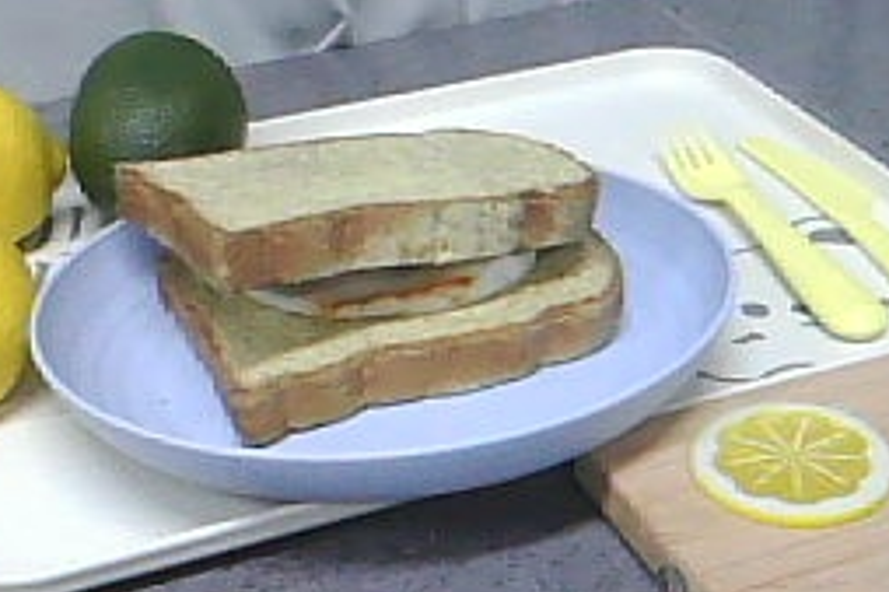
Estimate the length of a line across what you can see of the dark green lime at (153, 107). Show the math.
True size ≈ 6.8 cm
Edges: (70, 153), (230, 67)
Size in pixels = √((230 − 70)² + (153 − 67)²) = 182 px
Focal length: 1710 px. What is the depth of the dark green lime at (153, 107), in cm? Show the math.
Depth = focal length × true size / size in pixels = 1710 × 6.8 / 182 = 63.9 cm
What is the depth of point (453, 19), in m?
0.842
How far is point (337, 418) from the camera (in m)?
0.523
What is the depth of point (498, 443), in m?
0.457
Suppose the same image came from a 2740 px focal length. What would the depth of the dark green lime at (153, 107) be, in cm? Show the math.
Depth = focal length × true size / size in pixels = 2740 × 6.8 / 182 = 102.4 cm
